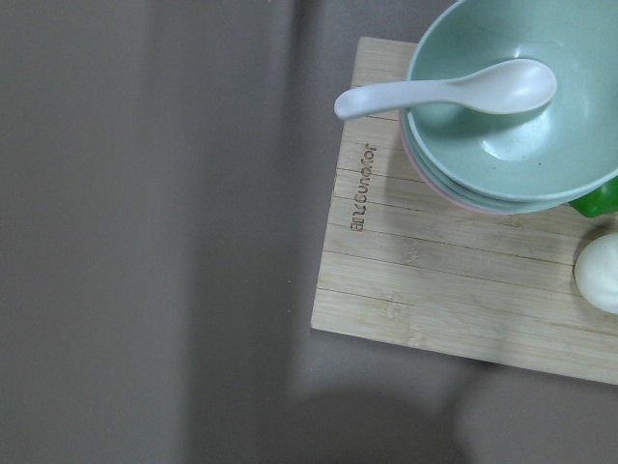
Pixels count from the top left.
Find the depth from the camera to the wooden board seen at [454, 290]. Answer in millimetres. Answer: 355 mm
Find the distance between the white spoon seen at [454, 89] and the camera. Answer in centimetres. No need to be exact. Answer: 28 cm
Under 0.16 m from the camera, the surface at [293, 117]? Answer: No
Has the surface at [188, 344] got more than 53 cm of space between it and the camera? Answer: No
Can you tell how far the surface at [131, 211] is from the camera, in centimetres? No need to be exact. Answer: 39 cm
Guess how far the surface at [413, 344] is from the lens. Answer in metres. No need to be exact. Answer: 0.36 m
